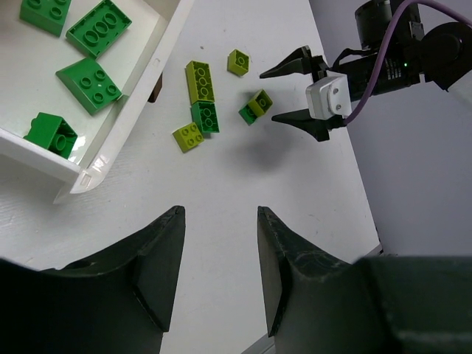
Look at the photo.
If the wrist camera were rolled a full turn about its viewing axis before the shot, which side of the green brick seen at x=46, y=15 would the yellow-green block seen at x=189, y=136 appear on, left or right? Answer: Right
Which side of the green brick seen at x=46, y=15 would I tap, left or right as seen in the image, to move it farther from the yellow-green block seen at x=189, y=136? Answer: Right
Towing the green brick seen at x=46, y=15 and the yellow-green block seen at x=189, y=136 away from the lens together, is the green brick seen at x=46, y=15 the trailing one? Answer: Yes
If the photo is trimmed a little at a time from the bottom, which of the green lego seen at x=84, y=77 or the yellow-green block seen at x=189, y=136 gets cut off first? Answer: The yellow-green block
